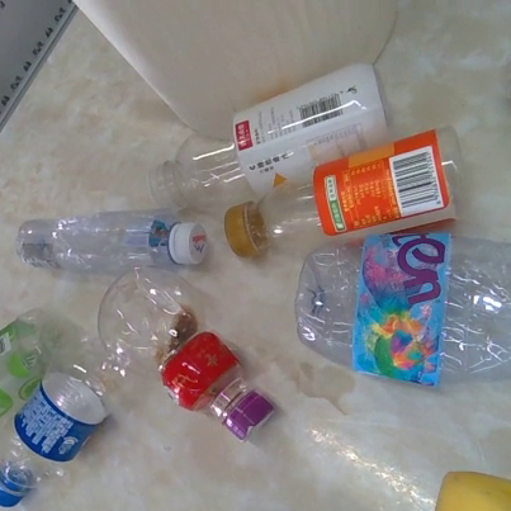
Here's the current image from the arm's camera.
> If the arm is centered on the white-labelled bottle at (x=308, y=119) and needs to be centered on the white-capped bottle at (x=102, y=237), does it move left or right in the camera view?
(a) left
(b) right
(a) left
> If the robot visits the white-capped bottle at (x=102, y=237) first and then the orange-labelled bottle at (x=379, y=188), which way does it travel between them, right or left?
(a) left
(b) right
(b) right
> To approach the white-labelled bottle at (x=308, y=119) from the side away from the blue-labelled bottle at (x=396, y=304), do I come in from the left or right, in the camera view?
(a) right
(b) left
(b) left
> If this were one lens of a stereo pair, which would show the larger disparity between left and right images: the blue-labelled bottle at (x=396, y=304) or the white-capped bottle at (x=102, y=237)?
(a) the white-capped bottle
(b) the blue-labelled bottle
(b) the blue-labelled bottle
